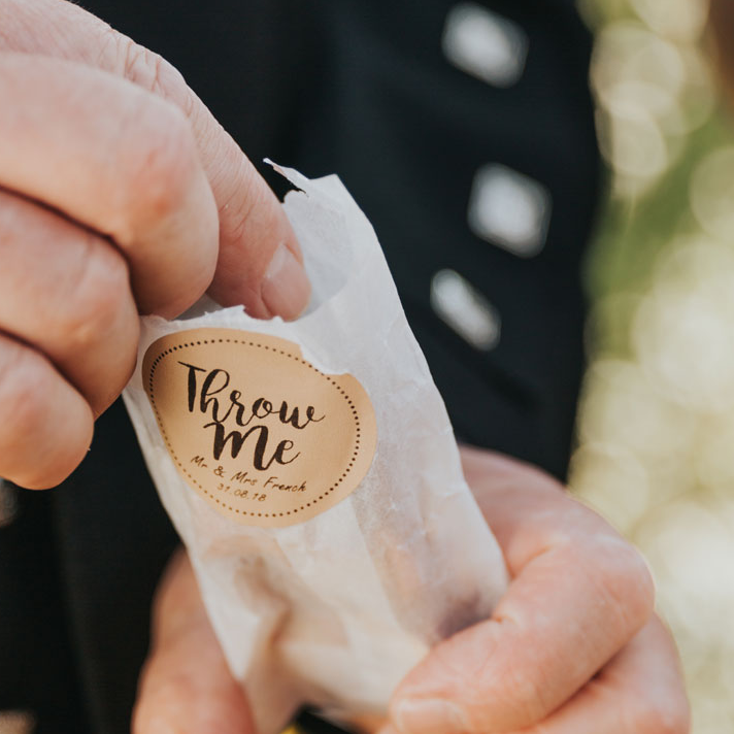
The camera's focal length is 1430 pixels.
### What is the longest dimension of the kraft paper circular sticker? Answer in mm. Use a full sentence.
The length of the kraft paper circular sticker is about 40mm.

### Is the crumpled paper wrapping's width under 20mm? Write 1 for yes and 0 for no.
0

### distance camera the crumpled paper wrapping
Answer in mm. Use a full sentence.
Looking through the camera, the crumpled paper wrapping is about 242mm away.

